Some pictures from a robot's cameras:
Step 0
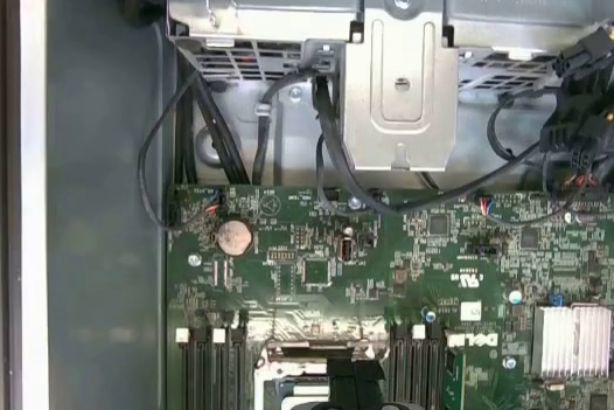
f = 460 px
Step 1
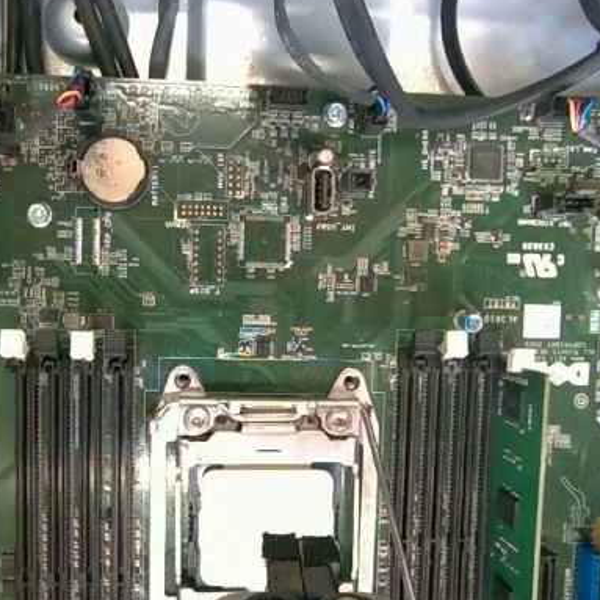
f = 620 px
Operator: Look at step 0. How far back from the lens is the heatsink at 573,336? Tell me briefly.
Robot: Its depth is about 0.284 m.
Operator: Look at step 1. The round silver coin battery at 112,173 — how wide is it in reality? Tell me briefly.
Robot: Just about 0.020 m.
